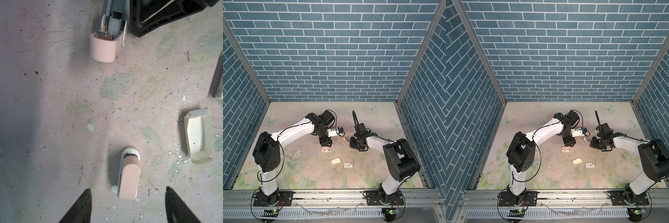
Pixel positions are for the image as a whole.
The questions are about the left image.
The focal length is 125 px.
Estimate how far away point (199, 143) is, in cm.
18.4
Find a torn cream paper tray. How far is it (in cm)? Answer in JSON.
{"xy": [198, 135], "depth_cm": 18.2}
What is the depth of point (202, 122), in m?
0.176
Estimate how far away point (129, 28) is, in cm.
15.9
